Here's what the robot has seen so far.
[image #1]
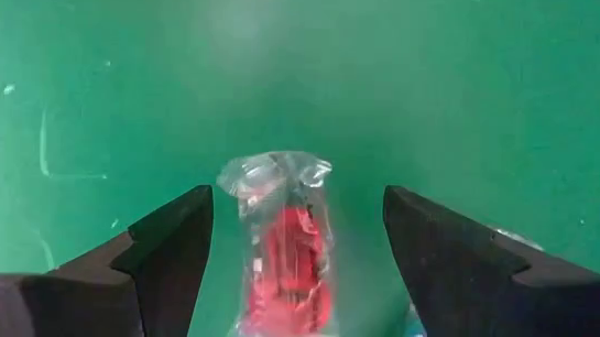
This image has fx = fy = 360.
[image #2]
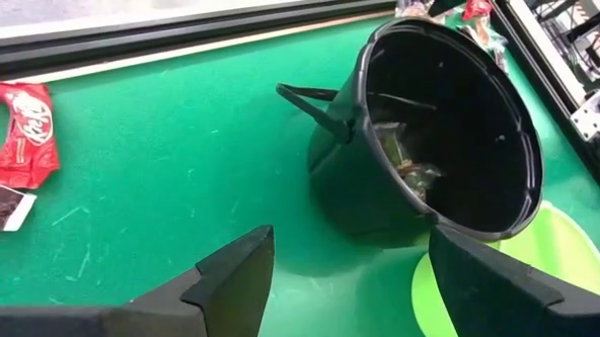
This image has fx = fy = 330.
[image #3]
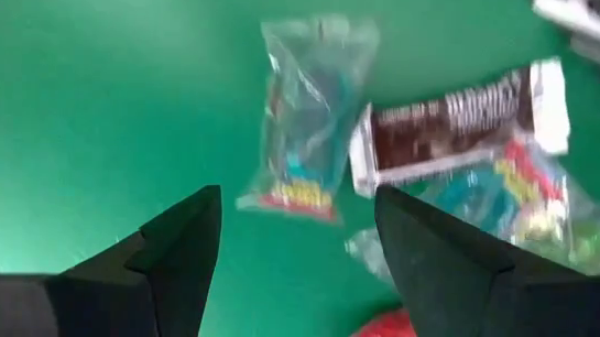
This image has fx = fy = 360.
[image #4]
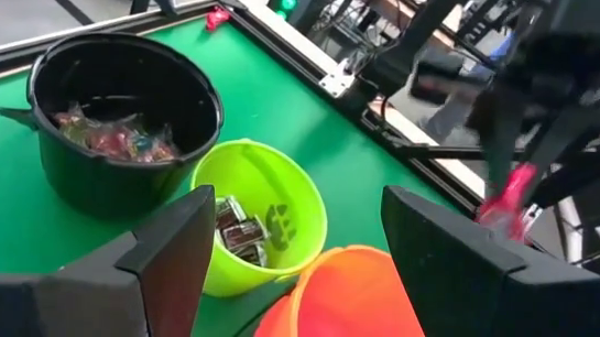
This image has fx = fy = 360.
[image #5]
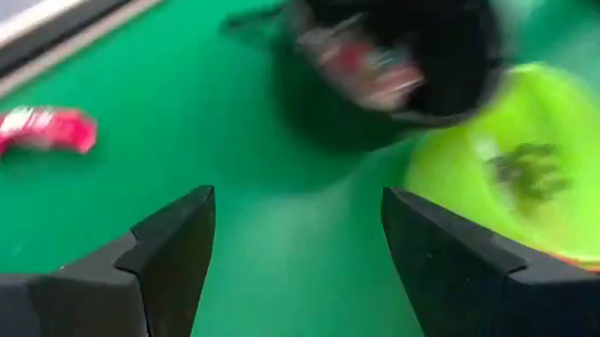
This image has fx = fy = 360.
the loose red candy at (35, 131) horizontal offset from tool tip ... Left 8 in
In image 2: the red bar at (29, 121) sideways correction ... Left 8 in
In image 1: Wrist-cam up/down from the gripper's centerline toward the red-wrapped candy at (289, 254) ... Down
